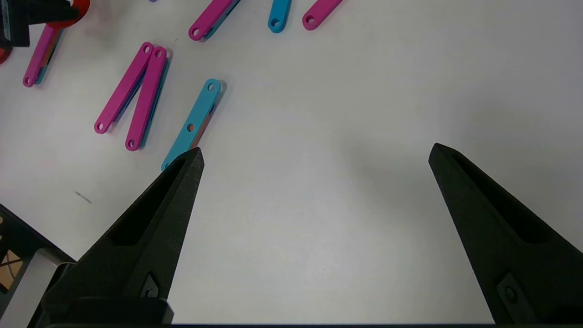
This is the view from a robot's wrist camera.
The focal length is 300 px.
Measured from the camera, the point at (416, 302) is 9.8 inches away.
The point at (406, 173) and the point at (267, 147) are 5.4 inches apart.
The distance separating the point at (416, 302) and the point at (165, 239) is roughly 9.2 inches.
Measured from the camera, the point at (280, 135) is 12.0 inches away.
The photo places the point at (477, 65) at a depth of 10.2 inches.
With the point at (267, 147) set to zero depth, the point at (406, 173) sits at -1.7 inches.
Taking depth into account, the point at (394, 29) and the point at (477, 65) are 3.2 inches apart.
